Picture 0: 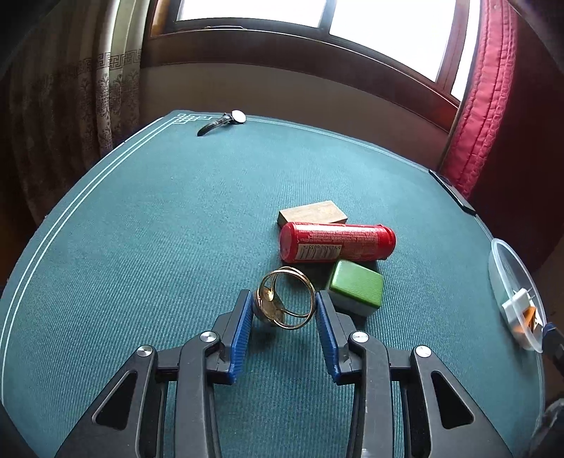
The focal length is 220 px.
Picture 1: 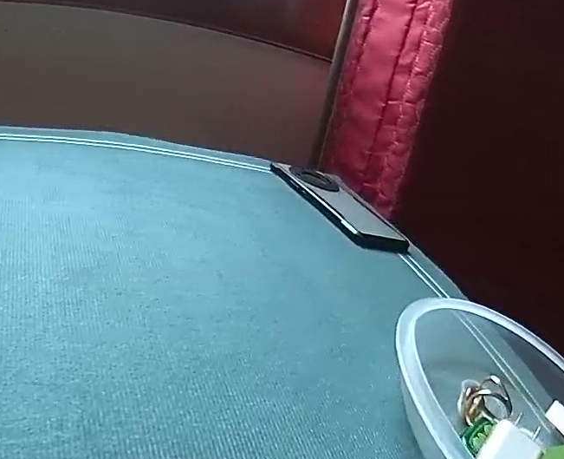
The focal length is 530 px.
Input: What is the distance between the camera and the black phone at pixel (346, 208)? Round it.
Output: The camera's distance to the black phone at pixel (346, 208) comes out to 53 centimeters.
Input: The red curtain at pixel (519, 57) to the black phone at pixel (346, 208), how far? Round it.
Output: The 3D distance between the red curtain at pixel (519, 57) and the black phone at pixel (346, 208) comes to 30 centimeters.
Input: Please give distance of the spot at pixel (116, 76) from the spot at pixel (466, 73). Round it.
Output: Straight-line distance, the spot at pixel (116, 76) to the spot at pixel (466, 73): 42 centimeters.
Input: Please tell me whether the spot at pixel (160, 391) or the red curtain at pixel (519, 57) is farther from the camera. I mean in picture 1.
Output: Of the spot at pixel (160, 391) and the red curtain at pixel (519, 57), the camera is farther from the red curtain at pixel (519, 57).
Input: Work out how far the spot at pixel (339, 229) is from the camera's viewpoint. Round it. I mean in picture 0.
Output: The z-distance from the camera to the spot at pixel (339, 229) is 15 centimeters.
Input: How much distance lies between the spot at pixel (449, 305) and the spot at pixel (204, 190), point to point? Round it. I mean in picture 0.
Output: The distance separating the spot at pixel (449, 305) and the spot at pixel (204, 190) is roughly 27 centimeters.
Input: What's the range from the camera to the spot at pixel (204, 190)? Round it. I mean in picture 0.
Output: The estimated depth of the spot at pixel (204, 190) from the camera is 20 centimeters.
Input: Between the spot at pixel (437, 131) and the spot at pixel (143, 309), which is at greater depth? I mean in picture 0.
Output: Comparing the spot at pixel (437, 131) with the spot at pixel (143, 309), the object at greater depth is the spot at pixel (437, 131).
